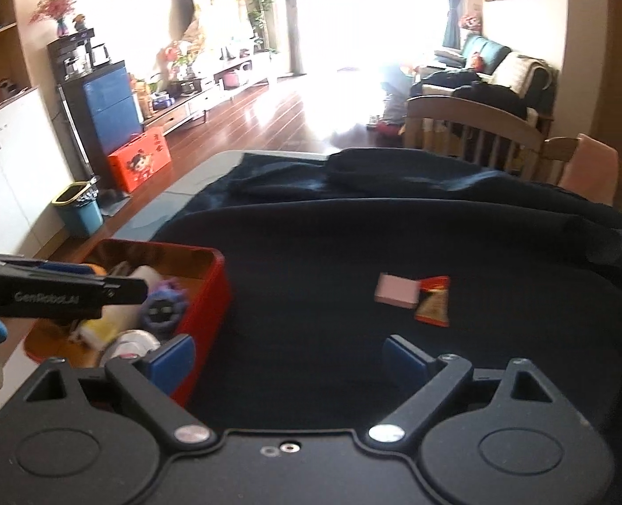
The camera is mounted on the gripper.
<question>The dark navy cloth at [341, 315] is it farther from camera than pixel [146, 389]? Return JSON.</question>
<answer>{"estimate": true}</answer>
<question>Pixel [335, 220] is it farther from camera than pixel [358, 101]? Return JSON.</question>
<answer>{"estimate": false}</answer>
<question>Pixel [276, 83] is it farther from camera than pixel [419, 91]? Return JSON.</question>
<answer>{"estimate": true}</answer>
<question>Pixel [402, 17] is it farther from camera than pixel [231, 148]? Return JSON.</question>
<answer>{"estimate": true}</answer>
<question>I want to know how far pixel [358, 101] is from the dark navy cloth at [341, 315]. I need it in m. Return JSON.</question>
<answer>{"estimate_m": 3.36}</answer>
